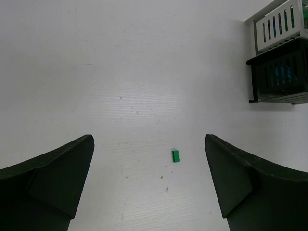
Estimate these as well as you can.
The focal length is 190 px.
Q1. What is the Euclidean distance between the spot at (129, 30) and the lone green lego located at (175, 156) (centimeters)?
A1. 26.7 centimeters

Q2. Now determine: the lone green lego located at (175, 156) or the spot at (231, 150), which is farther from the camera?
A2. the lone green lego located at (175, 156)

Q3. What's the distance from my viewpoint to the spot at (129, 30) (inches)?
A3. 14.6 inches

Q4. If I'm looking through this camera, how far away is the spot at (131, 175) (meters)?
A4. 0.350 meters

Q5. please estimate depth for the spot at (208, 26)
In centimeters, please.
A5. 44.6 centimeters

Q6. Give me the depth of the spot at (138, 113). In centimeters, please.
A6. 36.4 centimeters

